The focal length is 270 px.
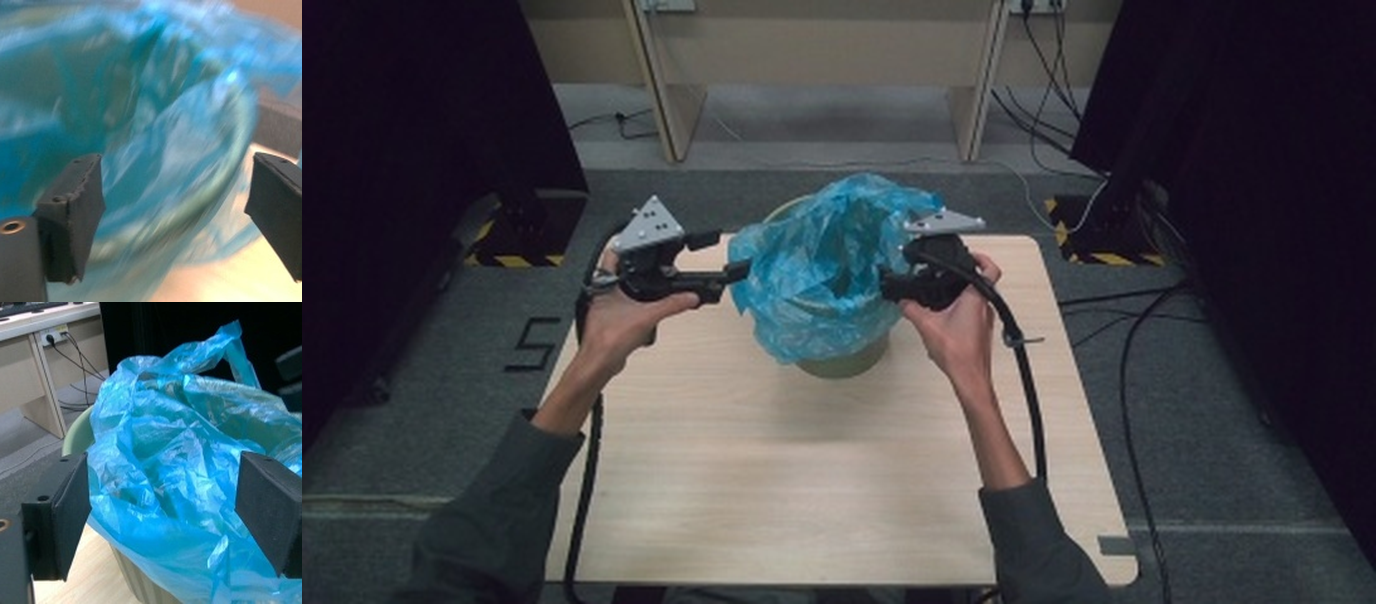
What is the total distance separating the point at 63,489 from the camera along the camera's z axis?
0.252 ft

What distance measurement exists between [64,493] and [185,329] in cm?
140.9

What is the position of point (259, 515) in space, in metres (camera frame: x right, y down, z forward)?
(0.035, 0.020, 0.089)

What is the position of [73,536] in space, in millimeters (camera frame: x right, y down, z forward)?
(-24, 26, 83)

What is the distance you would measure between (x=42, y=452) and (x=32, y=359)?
55.9cm

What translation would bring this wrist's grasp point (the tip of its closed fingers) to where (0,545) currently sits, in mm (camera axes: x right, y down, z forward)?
(-39, 12, -56)

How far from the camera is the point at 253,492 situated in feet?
0.303

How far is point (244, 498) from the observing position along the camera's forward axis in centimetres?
9.8

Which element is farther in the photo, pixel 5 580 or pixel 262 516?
pixel 262 516

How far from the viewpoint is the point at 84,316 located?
152.8cm

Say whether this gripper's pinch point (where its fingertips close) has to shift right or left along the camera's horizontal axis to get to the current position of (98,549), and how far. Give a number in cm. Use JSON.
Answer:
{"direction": "left", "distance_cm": 7.9}

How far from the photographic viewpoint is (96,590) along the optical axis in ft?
1.086

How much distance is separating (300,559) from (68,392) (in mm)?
2463

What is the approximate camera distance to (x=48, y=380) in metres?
1.566

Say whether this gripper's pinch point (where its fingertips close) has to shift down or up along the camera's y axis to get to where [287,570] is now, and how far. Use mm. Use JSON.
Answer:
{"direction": "down", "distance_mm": 25}

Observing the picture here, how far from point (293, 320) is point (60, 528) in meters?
1.220

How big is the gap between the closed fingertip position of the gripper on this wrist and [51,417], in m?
1.763

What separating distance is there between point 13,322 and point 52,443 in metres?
0.733

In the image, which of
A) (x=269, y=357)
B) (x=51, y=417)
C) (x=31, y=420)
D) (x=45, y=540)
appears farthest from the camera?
(x=31, y=420)

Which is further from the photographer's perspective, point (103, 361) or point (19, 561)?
point (103, 361)

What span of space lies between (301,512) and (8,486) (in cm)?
161.6

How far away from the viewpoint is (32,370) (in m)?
1.500

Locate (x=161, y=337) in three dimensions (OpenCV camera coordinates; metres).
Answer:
(0.056, -0.610, 1.446)

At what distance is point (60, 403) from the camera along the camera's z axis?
86.22 inches

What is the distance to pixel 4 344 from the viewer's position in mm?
1342

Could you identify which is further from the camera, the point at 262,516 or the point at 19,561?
the point at 262,516

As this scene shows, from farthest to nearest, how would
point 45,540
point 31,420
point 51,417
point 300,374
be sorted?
point 31,420
point 51,417
point 300,374
point 45,540
